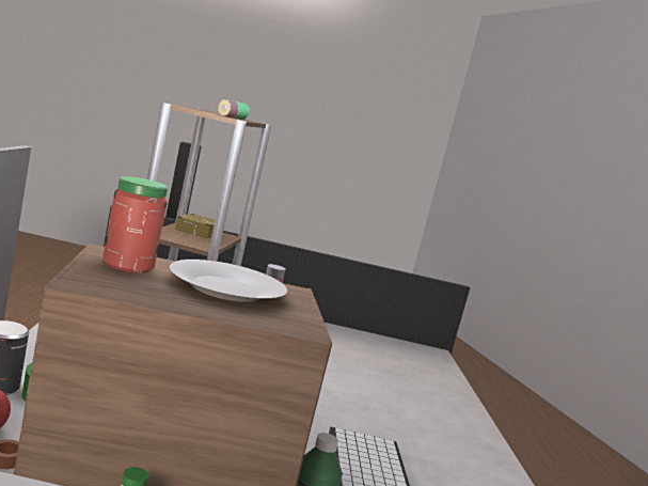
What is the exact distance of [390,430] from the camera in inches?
55.10

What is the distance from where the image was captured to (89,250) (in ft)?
3.294

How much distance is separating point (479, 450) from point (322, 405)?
326 mm

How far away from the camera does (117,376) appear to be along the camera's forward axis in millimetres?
826

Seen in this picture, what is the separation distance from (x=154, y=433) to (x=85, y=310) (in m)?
0.177

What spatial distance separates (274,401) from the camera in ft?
2.810

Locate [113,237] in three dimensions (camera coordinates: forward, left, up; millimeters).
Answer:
(933, 290, 7)

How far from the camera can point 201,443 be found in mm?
856

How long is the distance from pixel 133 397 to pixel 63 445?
109 mm

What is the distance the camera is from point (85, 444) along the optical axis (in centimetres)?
83.8

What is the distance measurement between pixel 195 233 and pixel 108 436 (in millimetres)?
682

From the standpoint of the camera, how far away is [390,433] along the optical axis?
4.559 ft

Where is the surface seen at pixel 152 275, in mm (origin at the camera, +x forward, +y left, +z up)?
(958, 242, -45)

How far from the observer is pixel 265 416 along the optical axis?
2.818ft

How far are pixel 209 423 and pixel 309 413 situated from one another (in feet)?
0.409

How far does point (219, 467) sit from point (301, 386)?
0.489 feet

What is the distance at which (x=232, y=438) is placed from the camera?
86.0cm

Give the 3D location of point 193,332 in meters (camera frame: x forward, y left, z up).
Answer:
(0.826, 0.158, -0.109)
